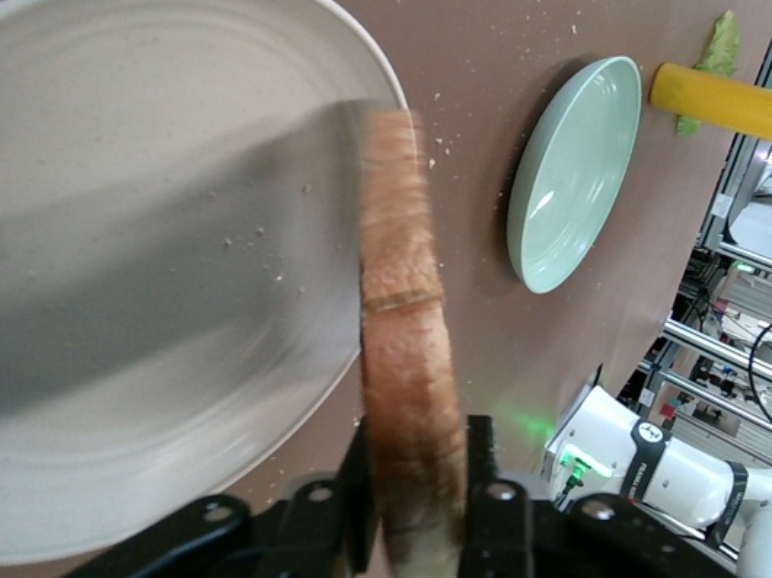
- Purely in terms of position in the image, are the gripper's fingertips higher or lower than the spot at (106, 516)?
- higher
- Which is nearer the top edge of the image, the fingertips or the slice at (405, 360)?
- the slice at (405, 360)
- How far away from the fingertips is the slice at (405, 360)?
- 5.2 centimetres
